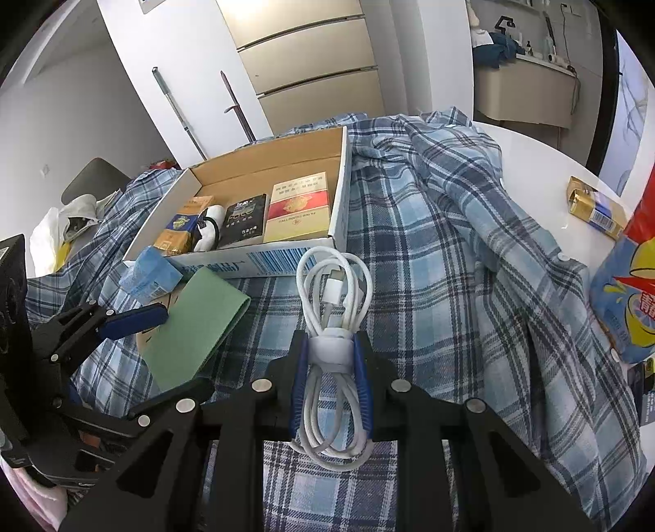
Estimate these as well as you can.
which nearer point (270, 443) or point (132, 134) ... point (270, 443)
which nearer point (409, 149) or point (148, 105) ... point (409, 149)
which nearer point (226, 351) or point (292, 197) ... point (226, 351)
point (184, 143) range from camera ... 1425 millimeters
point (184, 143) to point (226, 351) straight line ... 1861 millimeters
